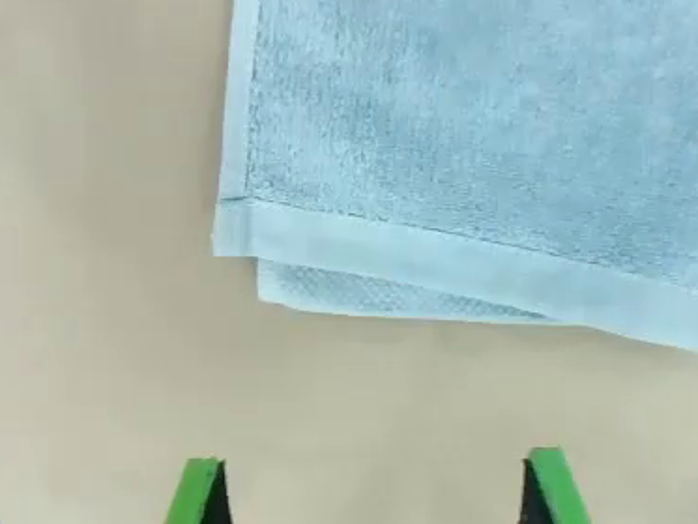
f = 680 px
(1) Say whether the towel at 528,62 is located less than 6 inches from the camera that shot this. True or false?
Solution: False
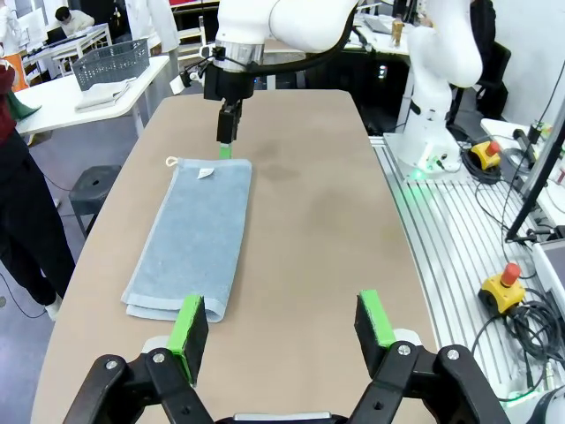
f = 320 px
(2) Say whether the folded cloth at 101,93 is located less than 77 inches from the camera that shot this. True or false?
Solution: True
